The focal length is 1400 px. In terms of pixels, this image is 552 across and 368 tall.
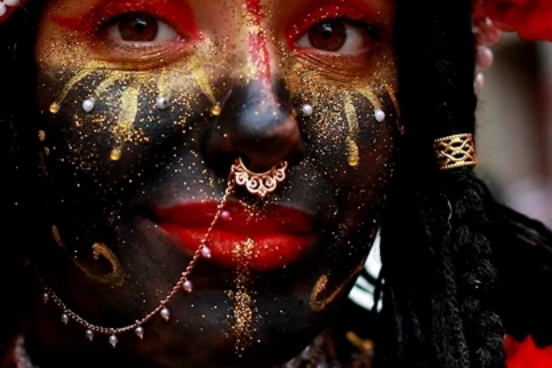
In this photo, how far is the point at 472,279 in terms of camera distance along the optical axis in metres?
2.03

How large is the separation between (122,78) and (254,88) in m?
0.19

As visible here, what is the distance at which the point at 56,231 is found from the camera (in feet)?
6.50

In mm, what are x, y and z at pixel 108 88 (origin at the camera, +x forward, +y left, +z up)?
(1921, 231, 131)

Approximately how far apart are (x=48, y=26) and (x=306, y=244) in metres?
0.48

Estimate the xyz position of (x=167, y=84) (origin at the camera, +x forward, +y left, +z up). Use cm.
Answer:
(190, 15, 14)

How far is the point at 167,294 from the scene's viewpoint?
1916 mm

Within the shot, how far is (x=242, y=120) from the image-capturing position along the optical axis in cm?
184

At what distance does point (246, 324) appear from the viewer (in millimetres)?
1911

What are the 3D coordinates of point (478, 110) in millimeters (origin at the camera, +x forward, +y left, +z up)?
(2245, -322, 118)

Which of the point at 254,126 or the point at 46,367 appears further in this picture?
the point at 46,367

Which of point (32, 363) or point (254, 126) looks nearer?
point (254, 126)

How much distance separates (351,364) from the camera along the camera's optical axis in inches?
91.2

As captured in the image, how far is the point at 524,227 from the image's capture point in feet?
7.50

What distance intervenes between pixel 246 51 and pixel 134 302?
0.38 metres

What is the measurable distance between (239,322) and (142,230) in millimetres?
183

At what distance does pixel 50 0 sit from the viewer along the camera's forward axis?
1.98 meters

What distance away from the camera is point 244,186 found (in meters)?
1.88

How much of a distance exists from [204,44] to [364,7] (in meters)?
0.26

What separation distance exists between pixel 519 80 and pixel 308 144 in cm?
1072
